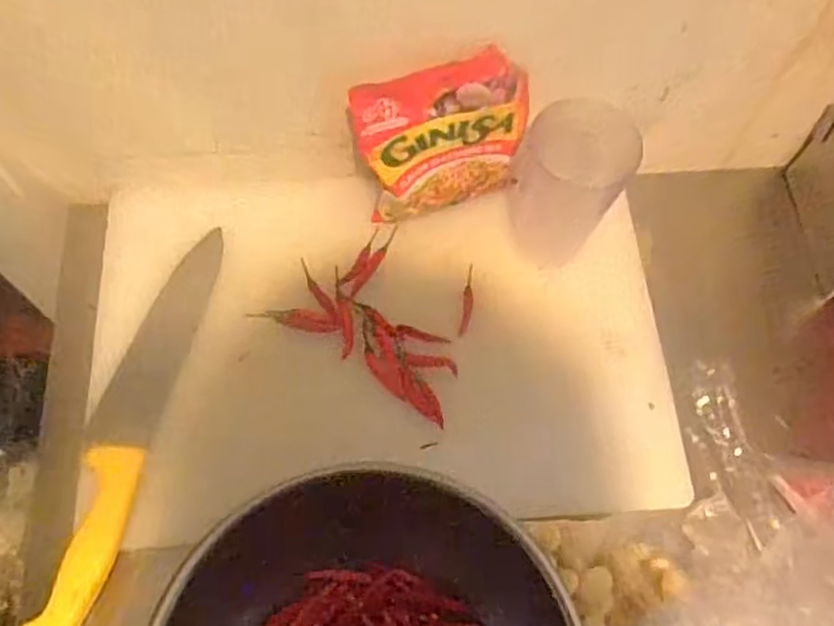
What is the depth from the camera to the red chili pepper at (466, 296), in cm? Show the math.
Edges: (472, 264), (463, 335)
Real size across the line of sight ≈ 5.9 cm
Size in the image = sqrt((472 - 463)^2 + (335 - 264)^2) = 72 px
Focal length ≈ 730 px
Distance = focal length * real size / size in the image = 730 * 5.9 / 72 = 59.8 cm
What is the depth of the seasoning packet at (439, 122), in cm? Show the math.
Edges: (357, 150), (530, 99)
Real size across the line of sight ≈ 14.1 cm
Size in the image = sqrt((530 - 357)^2 + (150 - 99)^2) = 180 px
Distance = focal length * real size / size in the image = 730 * 14.1 / 180 = 57.2 cm
